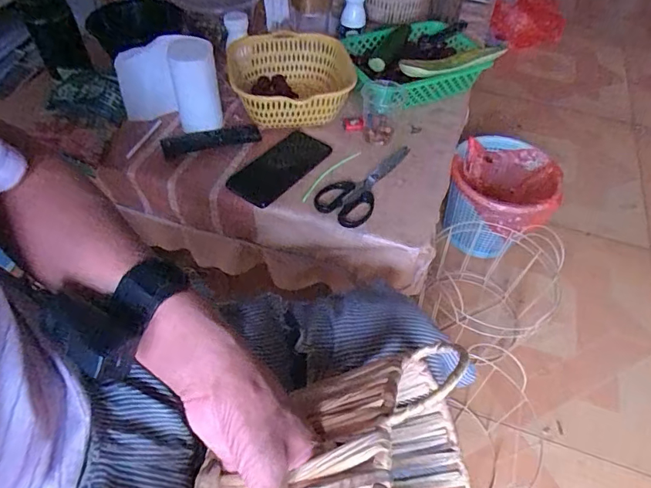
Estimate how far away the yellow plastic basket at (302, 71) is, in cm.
75.9
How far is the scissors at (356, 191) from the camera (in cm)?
66.9
